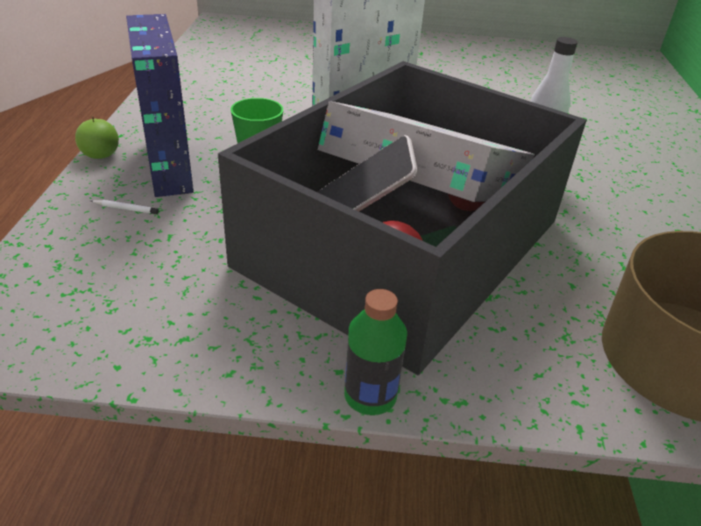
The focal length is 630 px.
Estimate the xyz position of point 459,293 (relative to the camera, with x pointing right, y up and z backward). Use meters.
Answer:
(0.122, -0.034, -0.703)

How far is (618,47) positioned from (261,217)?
1.27m

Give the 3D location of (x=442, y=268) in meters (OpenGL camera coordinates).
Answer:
(0.091, -0.006, -0.620)

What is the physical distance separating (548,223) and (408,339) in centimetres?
36.9

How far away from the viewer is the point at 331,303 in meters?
0.74

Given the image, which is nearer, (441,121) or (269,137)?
(269,137)

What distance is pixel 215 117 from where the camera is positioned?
117.5 centimetres

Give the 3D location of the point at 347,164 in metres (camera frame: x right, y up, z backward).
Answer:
(-0.005, 0.151, -0.959)

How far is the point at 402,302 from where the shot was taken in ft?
2.17

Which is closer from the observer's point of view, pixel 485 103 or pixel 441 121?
pixel 485 103

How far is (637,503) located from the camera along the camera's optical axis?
1.48 meters

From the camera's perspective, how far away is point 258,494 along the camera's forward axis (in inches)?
57.25

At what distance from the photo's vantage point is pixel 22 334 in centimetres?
72.2

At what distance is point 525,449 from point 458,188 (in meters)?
0.30

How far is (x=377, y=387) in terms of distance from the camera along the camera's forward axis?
0.63 meters

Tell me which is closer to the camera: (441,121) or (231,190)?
(231,190)

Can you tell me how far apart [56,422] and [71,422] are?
36 mm

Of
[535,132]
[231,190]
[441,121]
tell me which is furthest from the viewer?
[441,121]

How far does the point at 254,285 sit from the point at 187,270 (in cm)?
9.3

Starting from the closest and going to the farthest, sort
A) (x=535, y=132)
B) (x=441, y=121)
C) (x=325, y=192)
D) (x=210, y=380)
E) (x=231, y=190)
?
(x=210, y=380) → (x=231, y=190) → (x=325, y=192) → (x=535, y=132) → (x=441, y=121)

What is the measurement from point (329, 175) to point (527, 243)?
0.991 feet

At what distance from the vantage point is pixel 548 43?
62.88 inches

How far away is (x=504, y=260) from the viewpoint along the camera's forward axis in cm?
80.8
